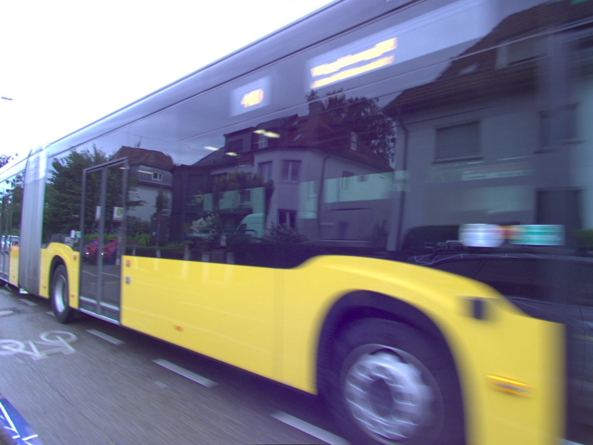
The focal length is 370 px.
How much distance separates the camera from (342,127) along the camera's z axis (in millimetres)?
2471

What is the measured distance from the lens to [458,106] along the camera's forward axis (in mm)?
1995

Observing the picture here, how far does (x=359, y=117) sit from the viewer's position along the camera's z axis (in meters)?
2.28

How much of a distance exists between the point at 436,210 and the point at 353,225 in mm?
538

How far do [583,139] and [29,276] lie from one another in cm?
880

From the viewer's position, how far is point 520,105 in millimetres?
1808

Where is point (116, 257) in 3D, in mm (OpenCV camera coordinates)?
(-2223, 424, 4548)

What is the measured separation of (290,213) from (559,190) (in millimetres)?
2563

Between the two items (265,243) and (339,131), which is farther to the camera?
(265,243)

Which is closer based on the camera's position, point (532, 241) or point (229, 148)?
point (532, 241)

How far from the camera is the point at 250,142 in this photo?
440 cm

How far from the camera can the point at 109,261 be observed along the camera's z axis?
15.2 feet

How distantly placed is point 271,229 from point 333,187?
0.51m

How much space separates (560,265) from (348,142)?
1.36 meters

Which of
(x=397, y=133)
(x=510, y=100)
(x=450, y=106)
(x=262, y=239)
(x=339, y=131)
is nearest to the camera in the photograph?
(x=510, y=100)

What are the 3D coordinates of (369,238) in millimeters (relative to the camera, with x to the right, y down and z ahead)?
(436, 94, 2228)

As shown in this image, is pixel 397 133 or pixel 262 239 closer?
pixel 262 239

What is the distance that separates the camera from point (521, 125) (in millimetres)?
1782

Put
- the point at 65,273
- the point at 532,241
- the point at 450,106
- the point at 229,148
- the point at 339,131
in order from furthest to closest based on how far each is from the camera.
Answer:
the point at 65,273 → the point at 229,148 → the point at 339,131 → the point at 450,106 → the point at 532,241

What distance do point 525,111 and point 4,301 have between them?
33.2 ft

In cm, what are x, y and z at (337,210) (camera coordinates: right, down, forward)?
(27, -8, 245)

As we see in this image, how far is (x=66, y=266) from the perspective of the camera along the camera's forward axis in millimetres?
5632

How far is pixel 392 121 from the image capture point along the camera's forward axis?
227 cm
